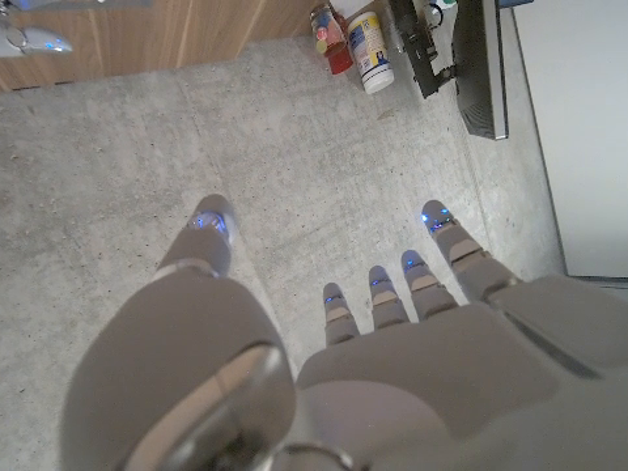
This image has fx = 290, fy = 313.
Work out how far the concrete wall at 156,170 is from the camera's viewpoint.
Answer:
73.0 cm
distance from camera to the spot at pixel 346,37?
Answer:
102.9 cm
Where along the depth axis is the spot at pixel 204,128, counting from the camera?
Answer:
79.6 cm
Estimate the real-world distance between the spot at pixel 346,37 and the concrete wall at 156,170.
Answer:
75.6 cm
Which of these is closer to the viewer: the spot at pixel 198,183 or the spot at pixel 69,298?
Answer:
the spot at pixel 69,298
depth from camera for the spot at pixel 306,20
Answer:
88.9 cm
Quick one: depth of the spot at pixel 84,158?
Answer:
66.0 cm
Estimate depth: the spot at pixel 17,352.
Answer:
58.1 cm
